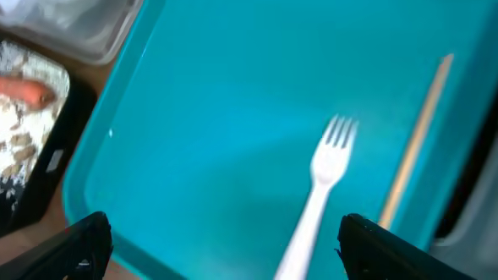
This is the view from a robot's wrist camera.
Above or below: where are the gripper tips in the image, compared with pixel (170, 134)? Below.
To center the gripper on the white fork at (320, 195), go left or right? Right.
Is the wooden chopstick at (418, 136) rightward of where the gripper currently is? Yes.
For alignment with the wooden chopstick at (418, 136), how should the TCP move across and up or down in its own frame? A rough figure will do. 15 centimetres to the right; 2 centimetres down.
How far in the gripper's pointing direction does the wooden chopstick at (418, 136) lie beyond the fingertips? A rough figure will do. 11 centimetres.
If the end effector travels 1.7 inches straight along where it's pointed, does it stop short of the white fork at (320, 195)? Yes.
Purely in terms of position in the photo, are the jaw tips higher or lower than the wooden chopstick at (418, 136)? Lower.
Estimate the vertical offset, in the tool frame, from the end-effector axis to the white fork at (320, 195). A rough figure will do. 7 centimetres down.
